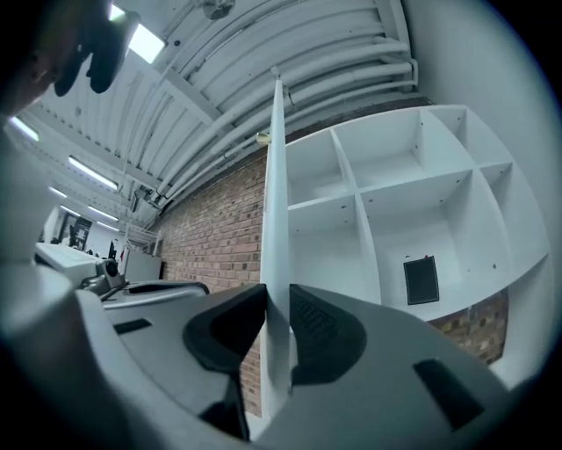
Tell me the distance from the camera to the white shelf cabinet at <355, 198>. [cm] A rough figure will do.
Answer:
roughly 31 cm
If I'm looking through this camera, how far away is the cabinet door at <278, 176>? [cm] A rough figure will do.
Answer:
roughly 12 cm
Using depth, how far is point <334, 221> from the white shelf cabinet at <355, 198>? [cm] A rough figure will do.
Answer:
roughly 17 cm
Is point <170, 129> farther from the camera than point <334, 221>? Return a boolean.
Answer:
true
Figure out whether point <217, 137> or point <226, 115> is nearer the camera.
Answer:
point <226, 115>
